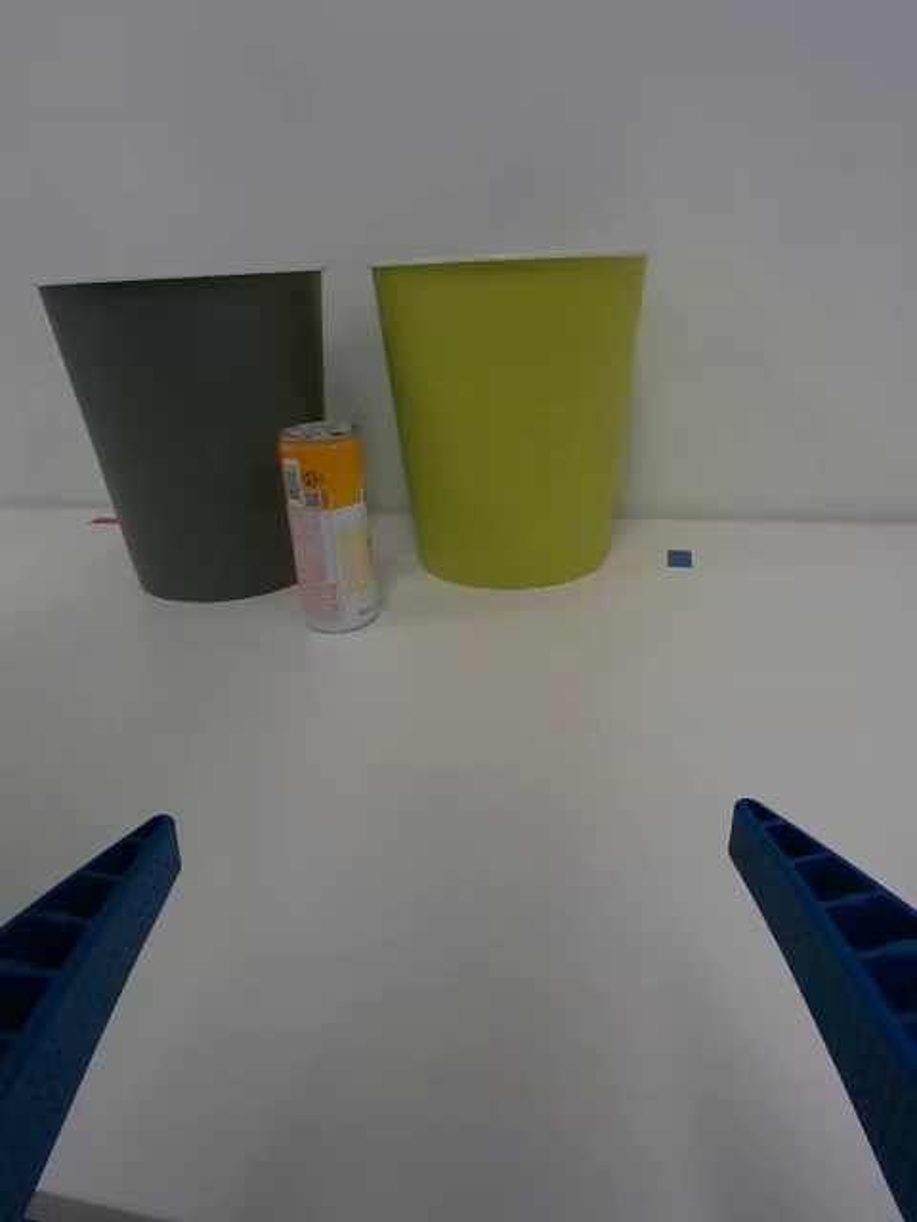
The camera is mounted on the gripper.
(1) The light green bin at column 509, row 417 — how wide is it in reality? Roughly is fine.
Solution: around 170 millimeters
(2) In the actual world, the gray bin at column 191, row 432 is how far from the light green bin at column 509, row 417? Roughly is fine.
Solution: around 214 millimeters
